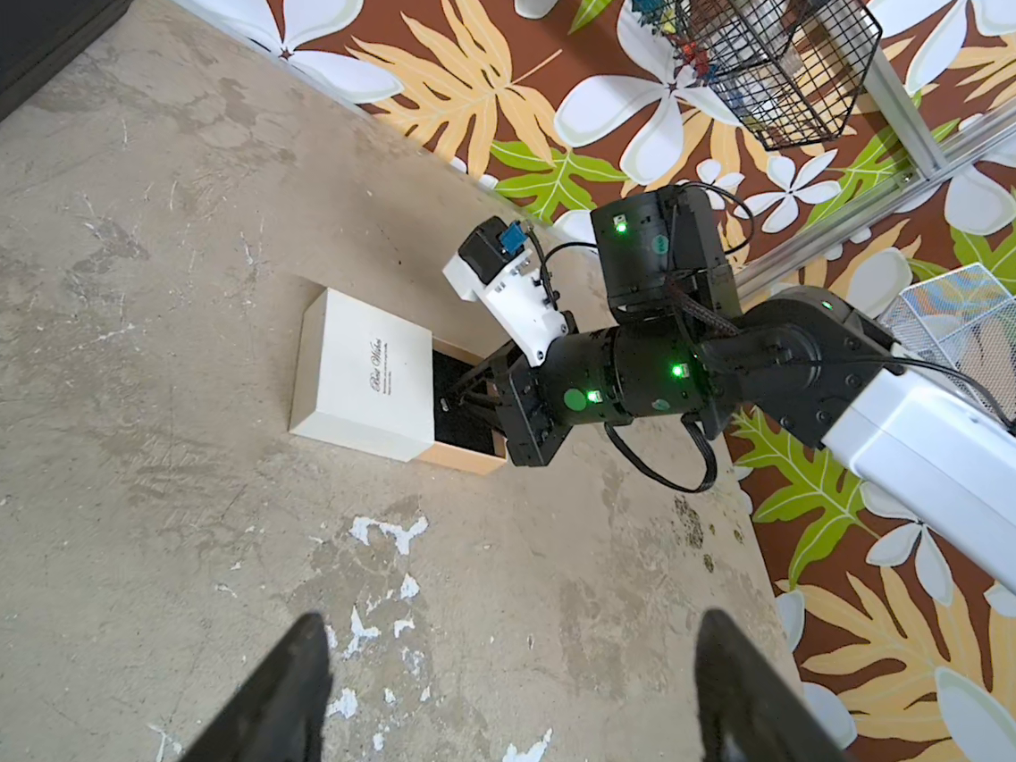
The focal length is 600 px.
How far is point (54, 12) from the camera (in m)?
0.343
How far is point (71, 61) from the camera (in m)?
0.395
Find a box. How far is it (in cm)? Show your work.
Position in the image: (370, 355)
Edges: (386, 456), (420, 327)
Size in the image = sqrt((420 - 386)^2 + (456 - 327)^2) = 133 px
True size ≈ 9.5 cm
Depth = focal length * true size / size in the image = 600 * 9.5 / 133 = 42.9 cm
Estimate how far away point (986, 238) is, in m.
0.763
